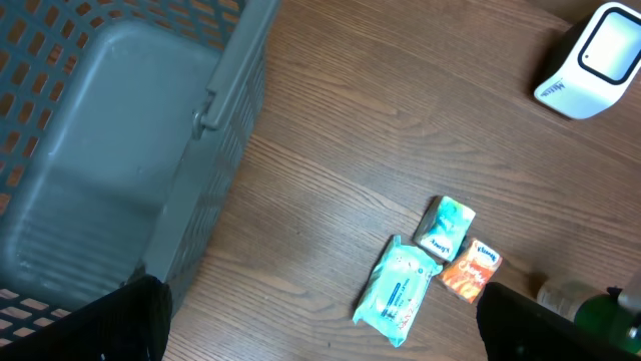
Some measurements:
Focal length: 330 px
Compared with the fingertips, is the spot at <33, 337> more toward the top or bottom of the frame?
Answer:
bottom
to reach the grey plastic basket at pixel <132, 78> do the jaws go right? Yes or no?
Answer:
no
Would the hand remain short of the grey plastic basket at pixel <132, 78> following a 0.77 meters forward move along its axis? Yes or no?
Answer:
no
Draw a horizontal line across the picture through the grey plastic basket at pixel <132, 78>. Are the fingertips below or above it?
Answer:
below
